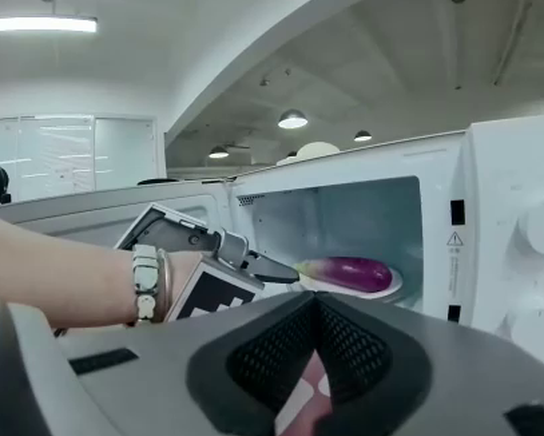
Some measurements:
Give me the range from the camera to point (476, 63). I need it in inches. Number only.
71.3

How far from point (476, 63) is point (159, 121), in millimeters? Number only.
5652

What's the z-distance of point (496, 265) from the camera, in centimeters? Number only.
8.8

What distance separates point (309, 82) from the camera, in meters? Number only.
3.322

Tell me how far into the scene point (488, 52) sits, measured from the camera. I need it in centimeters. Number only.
144.8

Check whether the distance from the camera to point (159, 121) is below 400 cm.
Yes.

